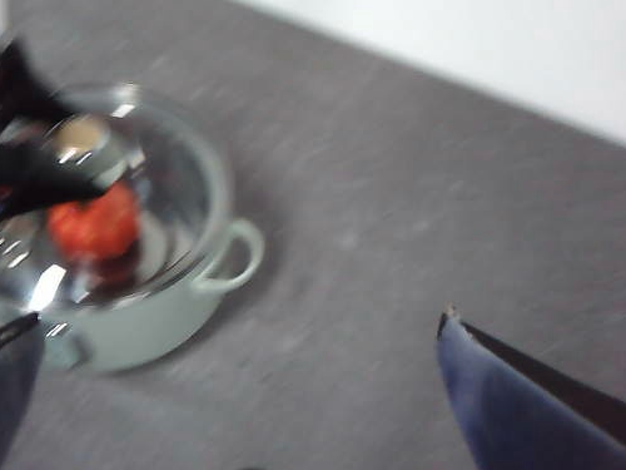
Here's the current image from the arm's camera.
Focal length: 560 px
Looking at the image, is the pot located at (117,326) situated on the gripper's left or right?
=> left
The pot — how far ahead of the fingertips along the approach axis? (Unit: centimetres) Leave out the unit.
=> 25.6
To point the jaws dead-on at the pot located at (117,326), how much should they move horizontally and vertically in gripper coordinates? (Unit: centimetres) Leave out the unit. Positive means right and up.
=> (-9.5, -16.0)
